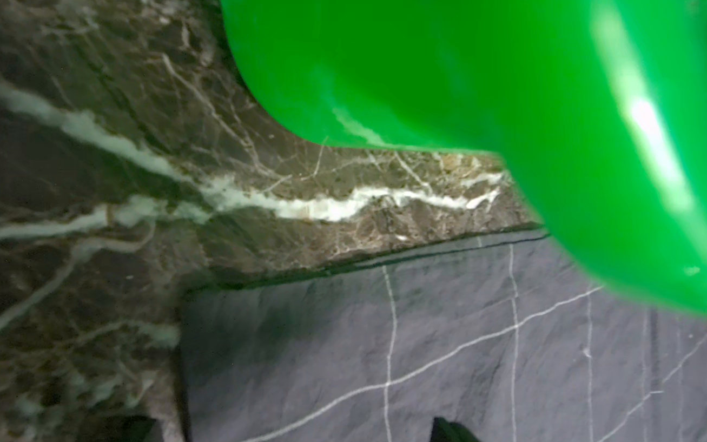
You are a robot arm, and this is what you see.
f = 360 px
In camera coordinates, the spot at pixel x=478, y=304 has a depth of 7 inches.
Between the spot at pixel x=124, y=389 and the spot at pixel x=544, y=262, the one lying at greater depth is the spot at pixel x=544, y=262.
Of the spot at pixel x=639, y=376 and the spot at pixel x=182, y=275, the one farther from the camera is the spot at pixel x=639, y=376.
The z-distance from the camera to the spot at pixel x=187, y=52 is 4 inches.
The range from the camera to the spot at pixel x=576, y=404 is 9 inches.
